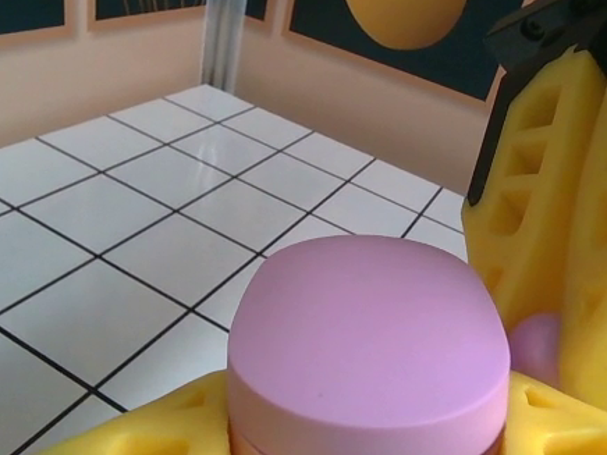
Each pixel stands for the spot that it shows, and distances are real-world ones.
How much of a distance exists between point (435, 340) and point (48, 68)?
0.655 meters

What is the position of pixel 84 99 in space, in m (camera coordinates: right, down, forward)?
(-0.266, -0.157, 0.686)

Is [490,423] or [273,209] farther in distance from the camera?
[273,209]

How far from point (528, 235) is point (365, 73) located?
2.361ft

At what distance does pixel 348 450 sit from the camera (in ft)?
0.203

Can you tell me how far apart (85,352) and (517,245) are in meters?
0.368

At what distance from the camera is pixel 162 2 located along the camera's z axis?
731mm

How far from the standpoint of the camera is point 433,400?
6.3 centimetres

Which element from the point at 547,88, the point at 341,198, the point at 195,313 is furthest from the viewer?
the point at 341,198

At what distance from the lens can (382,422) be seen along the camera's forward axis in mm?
61

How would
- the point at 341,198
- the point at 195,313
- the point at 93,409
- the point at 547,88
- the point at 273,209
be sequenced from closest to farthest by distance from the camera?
the point at 547,88
the point at 93,409
the point at 195,313
the point at 273,209
the point at 341,198

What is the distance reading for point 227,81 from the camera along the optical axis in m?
0.881

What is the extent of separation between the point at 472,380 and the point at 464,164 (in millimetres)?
737

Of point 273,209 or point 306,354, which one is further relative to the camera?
point 273,209

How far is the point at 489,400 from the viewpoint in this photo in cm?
6.4

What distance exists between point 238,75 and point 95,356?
58.9 cm

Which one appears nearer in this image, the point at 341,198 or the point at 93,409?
the point at 93,409

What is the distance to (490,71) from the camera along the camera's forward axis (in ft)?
2.289

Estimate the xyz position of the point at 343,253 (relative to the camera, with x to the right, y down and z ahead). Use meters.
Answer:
(0.007, 0.004, 0.090)

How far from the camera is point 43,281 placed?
451 mm

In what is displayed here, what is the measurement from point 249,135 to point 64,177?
9.71 inches

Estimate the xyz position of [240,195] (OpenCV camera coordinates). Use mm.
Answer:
(-68, -36, 611)

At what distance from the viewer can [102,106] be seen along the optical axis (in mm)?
718
